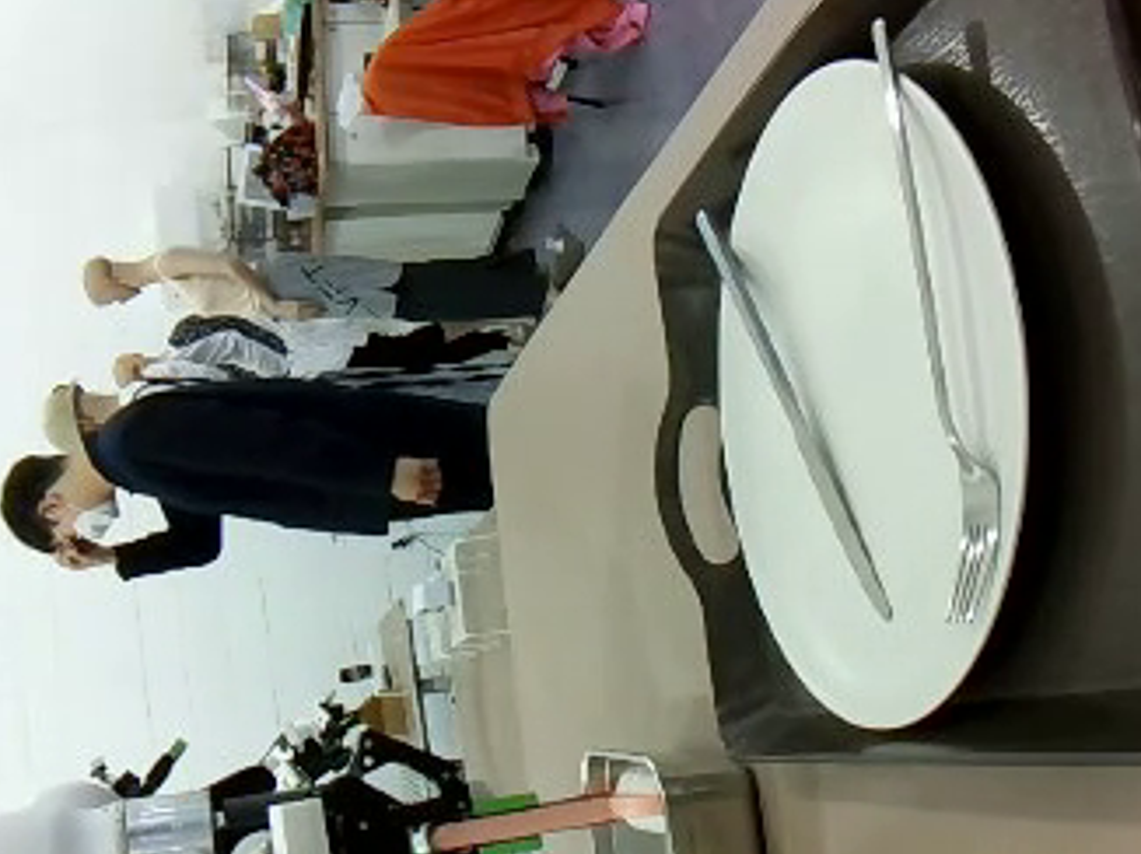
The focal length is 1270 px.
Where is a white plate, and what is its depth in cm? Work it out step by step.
Location: (820, 232)
Edges: (853, 60), (895, 724)
Apparent span = sqrt((895 - 853)**2 + (724 - 60)**2) = 665 px
Real span ~ 25.5 cm
Depth = focal length * real span / apparent span = 1270 * 25.5 / 665 = 48.7 cm
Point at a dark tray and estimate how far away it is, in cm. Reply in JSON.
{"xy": [1114, 656], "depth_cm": 37.6}
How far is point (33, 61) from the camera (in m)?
3.91
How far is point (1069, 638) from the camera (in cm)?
39.9
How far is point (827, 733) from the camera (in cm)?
56.3
